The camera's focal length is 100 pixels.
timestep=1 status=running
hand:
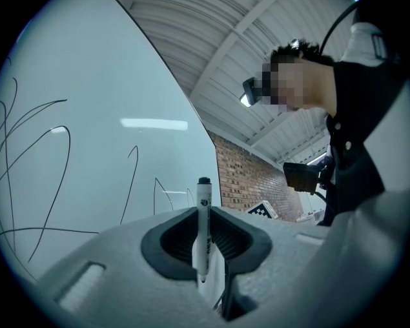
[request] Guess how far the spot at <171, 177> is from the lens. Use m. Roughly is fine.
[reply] 0.2
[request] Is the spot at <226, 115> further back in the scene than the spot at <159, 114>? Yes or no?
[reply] Yes.
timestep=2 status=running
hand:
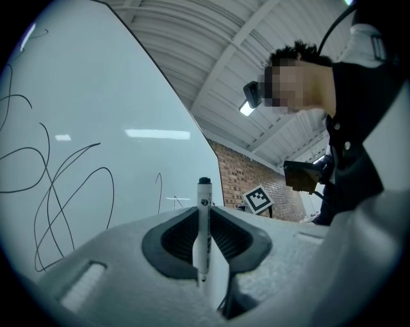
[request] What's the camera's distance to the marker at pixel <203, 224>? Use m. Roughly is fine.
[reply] 0.1
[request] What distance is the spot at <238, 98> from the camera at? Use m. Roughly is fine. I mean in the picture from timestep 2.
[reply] 1.4
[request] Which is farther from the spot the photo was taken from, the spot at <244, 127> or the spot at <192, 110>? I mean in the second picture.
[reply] spot at <244, 127>
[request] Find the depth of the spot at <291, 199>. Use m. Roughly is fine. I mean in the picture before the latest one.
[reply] 2.4
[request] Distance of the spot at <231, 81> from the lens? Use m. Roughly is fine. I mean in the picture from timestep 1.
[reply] 1.2
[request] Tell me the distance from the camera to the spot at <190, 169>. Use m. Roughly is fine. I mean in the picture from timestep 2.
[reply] 0.3
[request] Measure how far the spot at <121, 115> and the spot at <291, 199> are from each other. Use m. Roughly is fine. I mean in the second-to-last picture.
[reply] 3.8
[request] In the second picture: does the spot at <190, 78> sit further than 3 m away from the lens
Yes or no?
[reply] No.
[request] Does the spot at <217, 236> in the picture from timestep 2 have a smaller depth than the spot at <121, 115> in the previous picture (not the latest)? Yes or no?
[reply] Yes.
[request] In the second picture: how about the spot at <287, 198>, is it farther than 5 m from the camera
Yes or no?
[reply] No.
